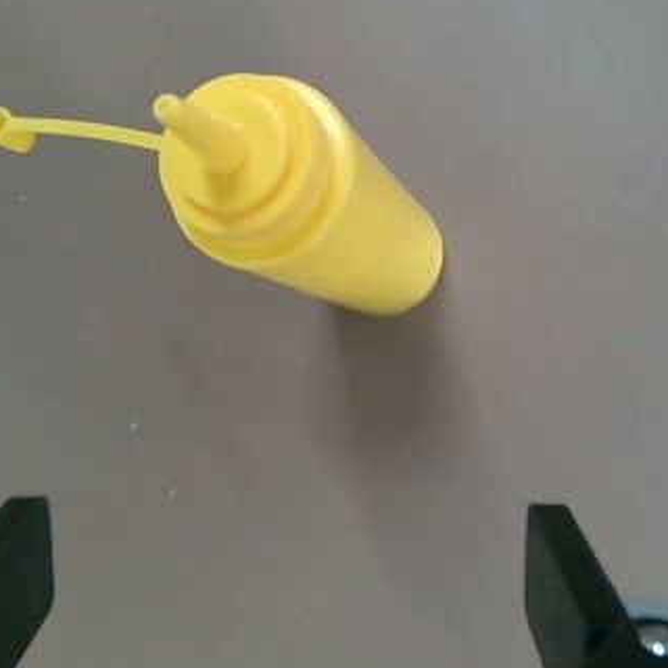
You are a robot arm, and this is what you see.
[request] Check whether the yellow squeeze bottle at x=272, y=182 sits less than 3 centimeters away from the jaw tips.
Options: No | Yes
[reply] No
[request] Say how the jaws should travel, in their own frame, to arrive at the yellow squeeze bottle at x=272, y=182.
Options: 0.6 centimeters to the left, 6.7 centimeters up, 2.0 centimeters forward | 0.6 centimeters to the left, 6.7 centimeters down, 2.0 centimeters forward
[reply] 0.6 centimeters to the left, 6.7 centimeters up, 2.0 centimeters forward
